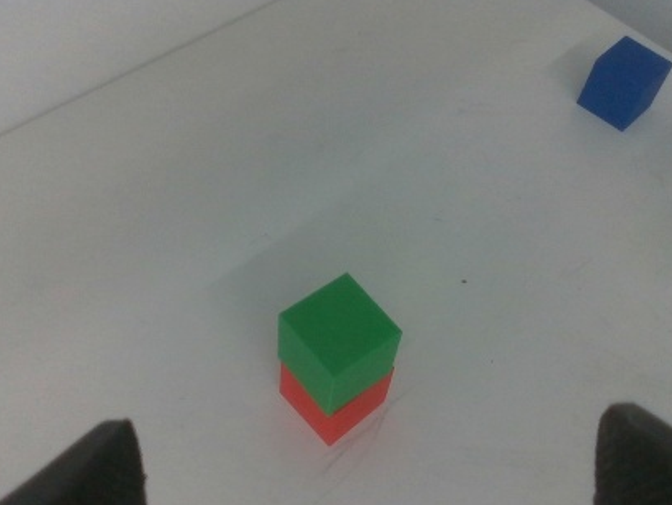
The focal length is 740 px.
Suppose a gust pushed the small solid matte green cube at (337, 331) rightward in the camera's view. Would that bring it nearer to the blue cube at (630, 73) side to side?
Yes
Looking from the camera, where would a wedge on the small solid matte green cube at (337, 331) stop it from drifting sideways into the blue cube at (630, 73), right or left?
Right
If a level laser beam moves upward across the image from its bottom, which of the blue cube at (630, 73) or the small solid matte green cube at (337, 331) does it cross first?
The small solid matte green cube
